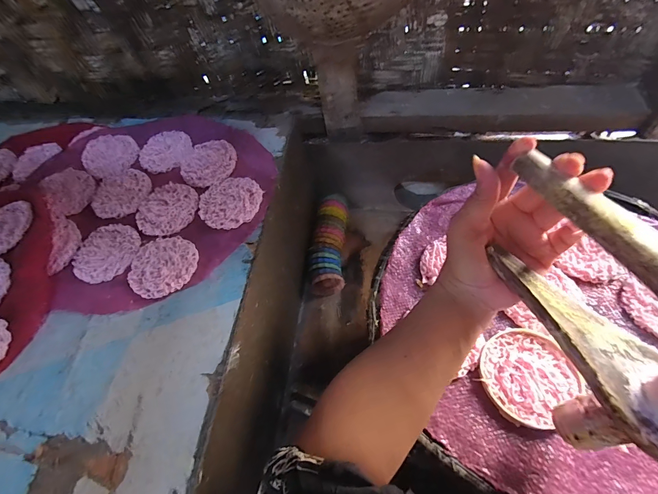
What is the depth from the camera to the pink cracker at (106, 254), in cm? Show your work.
Opposite edges: (126, 225), (89, 284)
True span across the view ≈ 8.8 cm
Apparent span = √((126 - 89)² + (284 - 225)²) = 70 px
Focal length ≈ 330 px
Depth = focal length · true span / apparent span = 330 · 8.8 / 70 = 41.5 cm
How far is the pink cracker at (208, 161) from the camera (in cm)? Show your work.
Opposite edges: (180, 164), (236, 164)
True span across the view ≈ 7.8 cm
Apparent span = 236 - 180 = 56 px
Depth = focal length · true span / apparent span = 330 · 7.8 / 56 = 46.0 cm
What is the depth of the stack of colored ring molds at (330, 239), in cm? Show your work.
Opposite edges: (331, 194), (324, 296)
True span across the view ≈ 19.3 cm
Apparent span = √((331 - 324)² + (296 - 194)²) = 102 px
Depth = focal length · true span / apparent span = 330 · 19.3 / 102 = 62.4 cm
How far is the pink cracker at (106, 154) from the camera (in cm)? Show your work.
Opposite edges: (81, 156), (138, 156)
True span across the view ≈ 8.5 cm
Apparent span = 138 - 81 = 57 px
Depth = focal length · true span / apparent span = 330 · 8.5 / 57 = 49.2 cm
